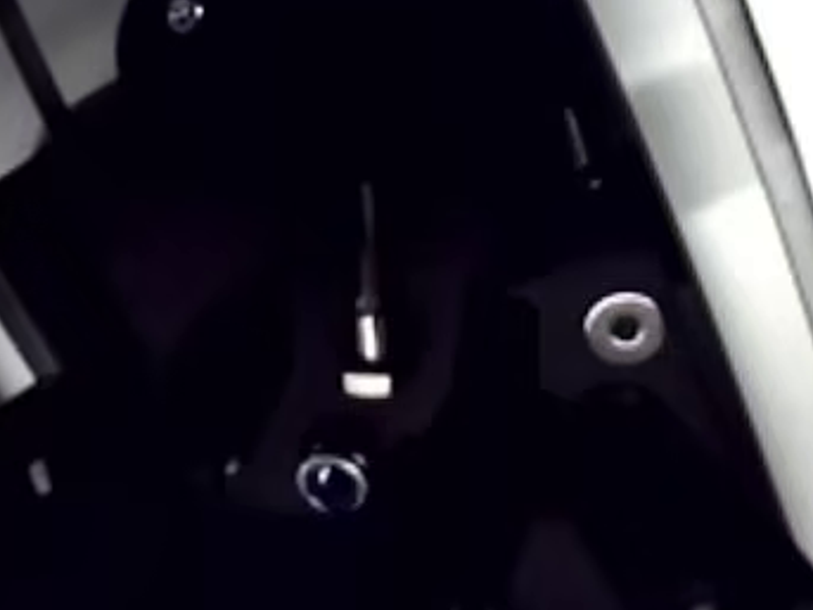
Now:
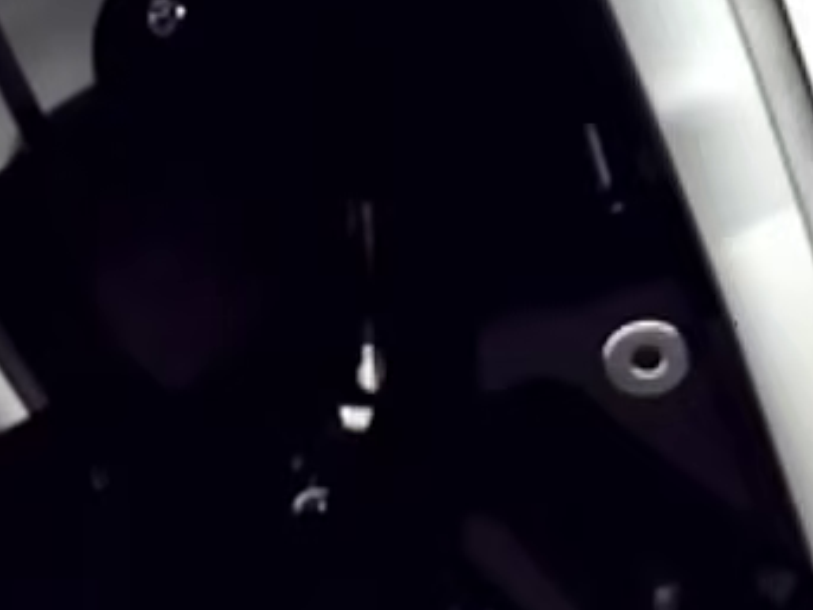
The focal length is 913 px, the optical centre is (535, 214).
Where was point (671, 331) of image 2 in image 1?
[648, 302]
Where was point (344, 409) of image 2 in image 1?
[347, 376]
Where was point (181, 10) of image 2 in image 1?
[199, 10]
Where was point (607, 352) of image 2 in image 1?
[589, 323]
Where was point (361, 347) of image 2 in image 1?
[360, 318]
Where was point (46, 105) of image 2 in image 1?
[70, 100]
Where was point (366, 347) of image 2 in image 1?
[366, 318]
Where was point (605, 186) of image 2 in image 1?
[582, 164]
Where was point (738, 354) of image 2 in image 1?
[709, 323]
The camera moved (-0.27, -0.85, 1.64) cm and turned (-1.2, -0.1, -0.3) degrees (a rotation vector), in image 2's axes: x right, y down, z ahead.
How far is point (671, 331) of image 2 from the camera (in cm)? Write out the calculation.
Match in image 1: (648, 302)
Lens distortion: small
Without the rotation = (648, 302) rotated by (1.2, 0.1, 0.3) degrees = (649, 283)
Disparity in y = 283 − 331 = -48 px
Pixels from centre = 283 − 214 = 69 px
Depth = (focal length × move down − pixels from centre × move ahead) / disparity = (913 × (-0.85) − 69 × 1.64) / (-48) = (-776.05 − 113.16) / (-48) = -889.21 / (-48) = 18.5 cm
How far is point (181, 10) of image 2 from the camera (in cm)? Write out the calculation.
Match in image 1: (199, 10)
Lens distortion: too large to triangulate
Estimated depth ≈ 15.7 cm
